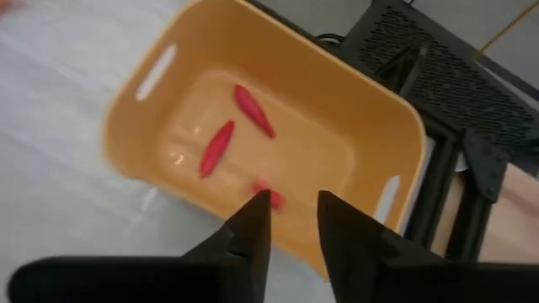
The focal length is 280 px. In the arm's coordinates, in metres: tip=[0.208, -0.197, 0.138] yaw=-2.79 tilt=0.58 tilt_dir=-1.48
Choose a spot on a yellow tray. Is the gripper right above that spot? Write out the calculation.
Yellow tray: at (151, 106)
Where the gripper would land: (256, 206)
Gap right in the picture ≈ -0.085 m
Gap up in the picture ≈ 0.072 m
Picture right, in the arm's axes = (cos(yaw), sin(yaw)) = (cos(-2.79), sin(-2.79)) = (-0.939, -0.344)
Picture up, in the arm's axes = (-sin(yaw), cos(yaw)) = (0.344, -0.939)
Move = gap right × picture right + gap up × picture up = -0.085 × (-0.939, -0.344) + 0.072 × (0.344, -0.939) = (0.105, -0.038) m
Target = tip + move = (0.208, -0.197) + (0.105, -0.038) = (0.313, -0.235) m
Length of the move = √(0.105² + (-0.038)²) = 0.112 m
Lined up (within 0.02 m)? 0.112 ≥ 0.02, so no
